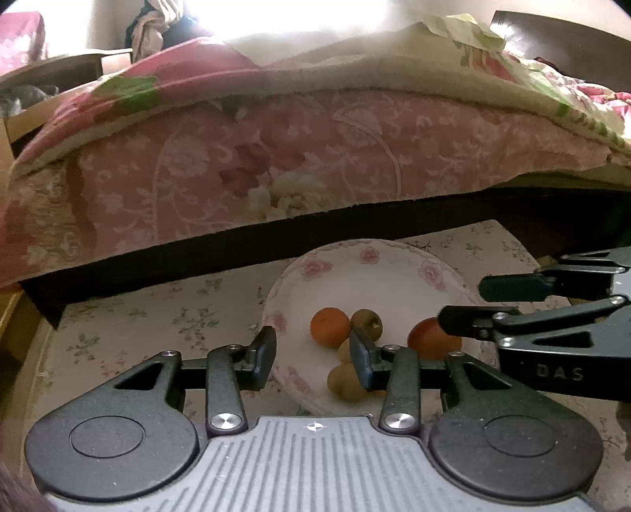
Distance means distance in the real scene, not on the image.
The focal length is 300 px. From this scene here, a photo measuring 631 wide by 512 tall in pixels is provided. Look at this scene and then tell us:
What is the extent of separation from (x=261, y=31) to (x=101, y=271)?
0.984ft

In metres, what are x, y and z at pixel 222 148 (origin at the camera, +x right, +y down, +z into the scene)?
(-0.082, -0.104, 0.237)

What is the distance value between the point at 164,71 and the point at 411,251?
29.1 cm

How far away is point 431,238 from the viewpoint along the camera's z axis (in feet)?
1.08

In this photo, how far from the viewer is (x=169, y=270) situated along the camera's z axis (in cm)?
28.2

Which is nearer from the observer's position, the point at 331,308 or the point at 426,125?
the point at 331,308

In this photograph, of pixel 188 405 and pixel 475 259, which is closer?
pixel 188 405

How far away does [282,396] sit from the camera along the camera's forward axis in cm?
20.8

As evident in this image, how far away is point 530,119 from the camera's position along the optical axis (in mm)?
288

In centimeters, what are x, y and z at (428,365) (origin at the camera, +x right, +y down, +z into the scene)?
(4.1, 3.6, 9.8)

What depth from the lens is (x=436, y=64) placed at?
241 mm

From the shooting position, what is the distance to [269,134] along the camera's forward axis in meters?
0.24

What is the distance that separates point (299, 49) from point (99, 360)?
346 millimetres

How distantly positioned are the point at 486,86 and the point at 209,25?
2.48m

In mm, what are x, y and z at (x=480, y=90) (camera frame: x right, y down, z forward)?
(196, -208, 262)

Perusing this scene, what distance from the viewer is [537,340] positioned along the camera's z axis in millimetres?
89

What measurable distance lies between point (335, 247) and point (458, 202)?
17.0 cm

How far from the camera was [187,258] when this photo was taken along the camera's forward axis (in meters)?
0.28

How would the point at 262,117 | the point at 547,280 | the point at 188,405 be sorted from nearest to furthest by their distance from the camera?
the point at 547,280 → the point at 188,405 → the point at 262,117

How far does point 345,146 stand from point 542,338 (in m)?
0.23

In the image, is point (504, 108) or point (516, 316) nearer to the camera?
point (516, 316)

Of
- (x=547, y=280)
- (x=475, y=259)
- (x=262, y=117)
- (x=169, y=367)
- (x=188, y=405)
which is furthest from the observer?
(x=475, y=259)

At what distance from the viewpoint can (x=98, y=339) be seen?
0.23m
